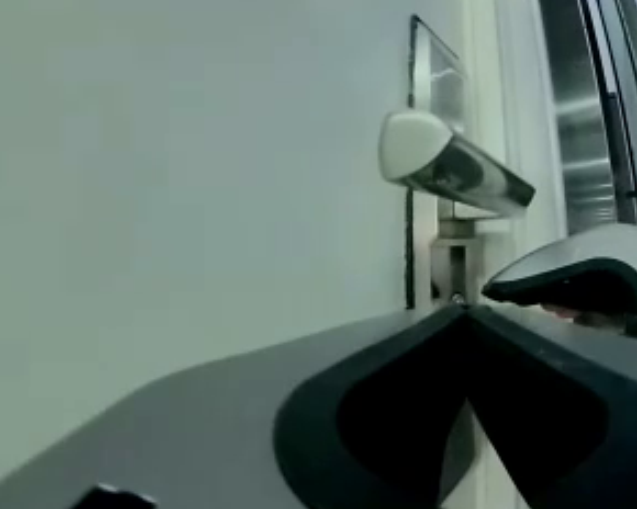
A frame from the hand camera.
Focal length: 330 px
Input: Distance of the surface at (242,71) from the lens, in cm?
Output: 11.7
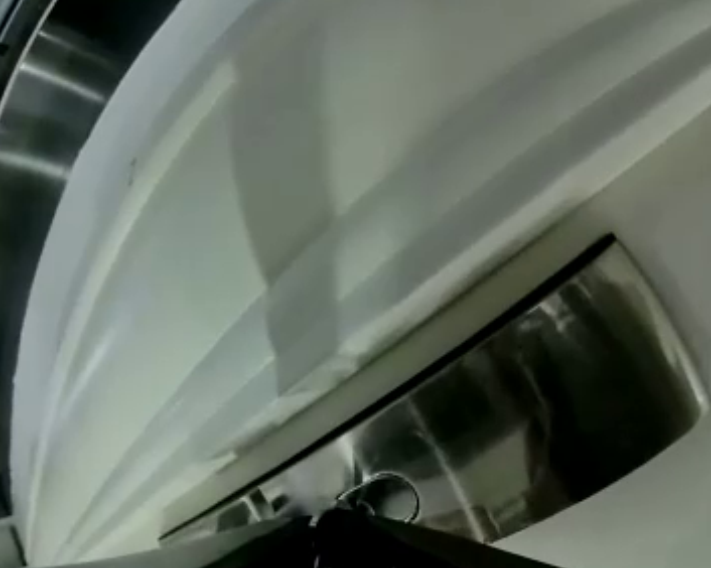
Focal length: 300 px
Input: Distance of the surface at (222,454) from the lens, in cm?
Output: 11.7
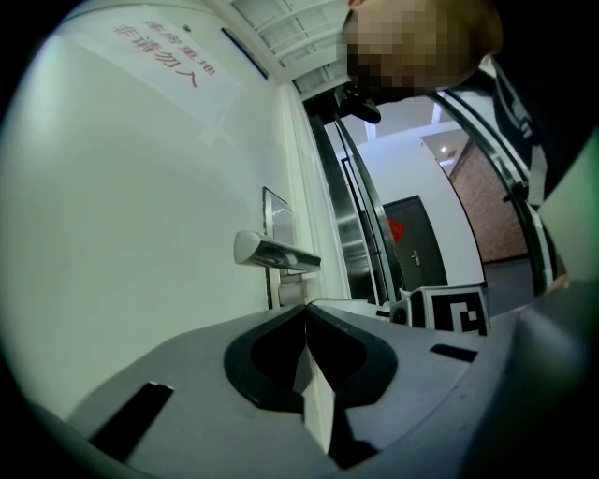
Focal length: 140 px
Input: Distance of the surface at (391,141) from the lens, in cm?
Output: 304.5
